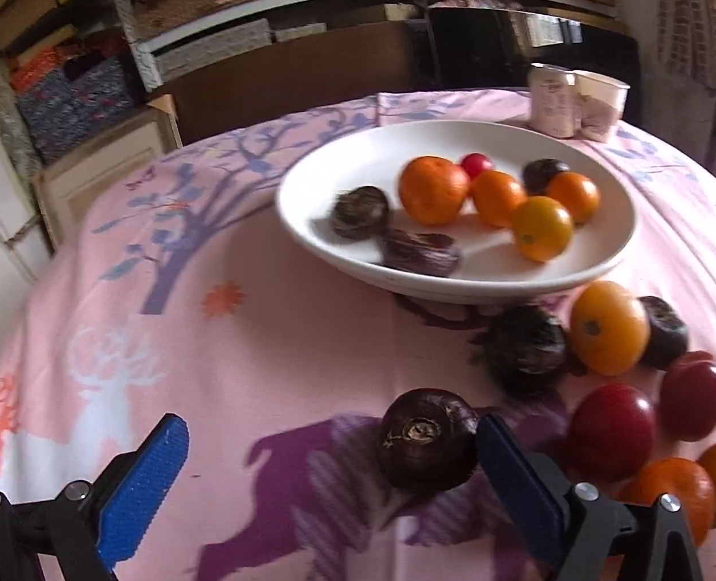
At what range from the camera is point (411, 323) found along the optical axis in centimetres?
17.7

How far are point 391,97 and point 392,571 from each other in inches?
23.35

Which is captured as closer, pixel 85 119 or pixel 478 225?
pixel 478 225

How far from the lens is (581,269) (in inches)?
6.71

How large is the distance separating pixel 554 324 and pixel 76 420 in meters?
0.259

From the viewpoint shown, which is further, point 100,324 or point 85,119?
point 85,119

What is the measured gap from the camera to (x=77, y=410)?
15.5 cm

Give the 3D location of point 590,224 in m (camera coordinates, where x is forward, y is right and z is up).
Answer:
(0.203, 0.162, 0.049)

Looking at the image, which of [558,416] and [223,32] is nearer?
[558,416]

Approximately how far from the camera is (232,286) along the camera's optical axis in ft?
0.726

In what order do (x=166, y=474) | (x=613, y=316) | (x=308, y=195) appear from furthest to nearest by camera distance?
(x=308, y=195) → (x=613, y=316) → (x=166, y=474)

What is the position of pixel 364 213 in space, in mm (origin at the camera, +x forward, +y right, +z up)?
(209, 4, 47)

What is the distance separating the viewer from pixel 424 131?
0.320 m

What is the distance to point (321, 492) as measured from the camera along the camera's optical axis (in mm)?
120

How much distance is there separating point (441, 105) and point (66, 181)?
4.127 ft

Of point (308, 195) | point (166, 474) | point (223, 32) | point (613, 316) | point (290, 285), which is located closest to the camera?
point (166, 474)

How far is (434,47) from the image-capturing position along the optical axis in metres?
0.883

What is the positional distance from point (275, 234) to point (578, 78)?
40.3 centimetres

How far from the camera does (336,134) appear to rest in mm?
414

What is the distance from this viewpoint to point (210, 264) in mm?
246

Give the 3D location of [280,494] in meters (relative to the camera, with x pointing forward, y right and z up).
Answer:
(0.120, -0.030, -0.081)

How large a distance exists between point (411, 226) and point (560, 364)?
13.3 centimetres

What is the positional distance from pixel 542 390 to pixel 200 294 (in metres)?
0.211
